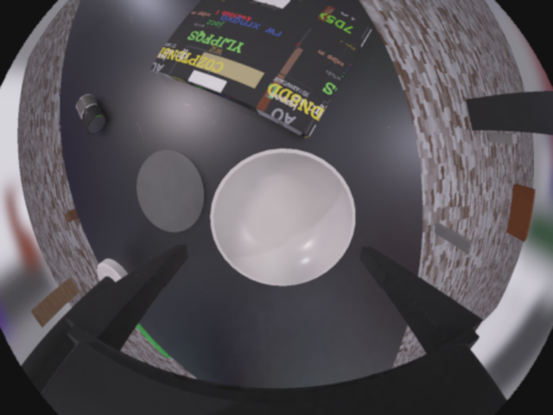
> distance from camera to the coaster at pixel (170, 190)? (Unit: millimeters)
194 millimeters.
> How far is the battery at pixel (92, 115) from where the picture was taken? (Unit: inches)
5.5 inches.
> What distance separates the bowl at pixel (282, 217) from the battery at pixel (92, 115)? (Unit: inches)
11.5 inches.
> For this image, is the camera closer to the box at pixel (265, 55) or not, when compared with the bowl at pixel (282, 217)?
Yes.
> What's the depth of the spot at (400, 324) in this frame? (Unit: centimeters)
26.9 centimeters.
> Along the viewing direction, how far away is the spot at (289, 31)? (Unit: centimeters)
12.9 centimeters.
